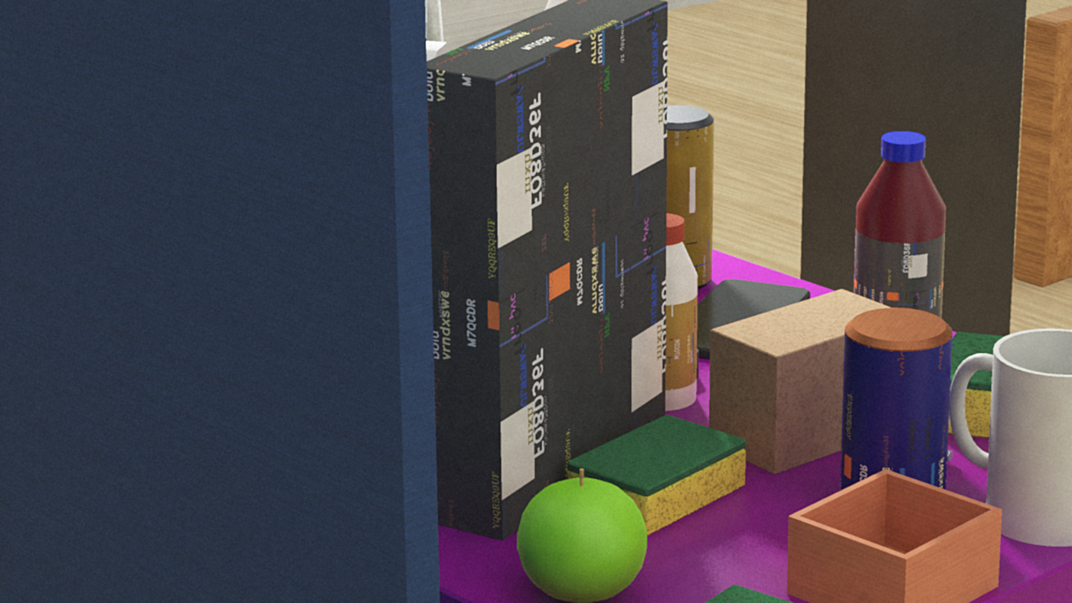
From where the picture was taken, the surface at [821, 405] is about 188 centimeters away.
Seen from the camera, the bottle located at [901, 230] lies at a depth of 199 centimeters.
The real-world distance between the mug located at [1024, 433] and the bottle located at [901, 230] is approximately 28 centimeters.
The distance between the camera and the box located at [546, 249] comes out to 176 centimeters.
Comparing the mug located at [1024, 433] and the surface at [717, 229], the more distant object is the surface at [717, 229].
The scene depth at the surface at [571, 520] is 166 centimeters.
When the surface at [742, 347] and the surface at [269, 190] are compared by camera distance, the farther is the surface at [742, 347].
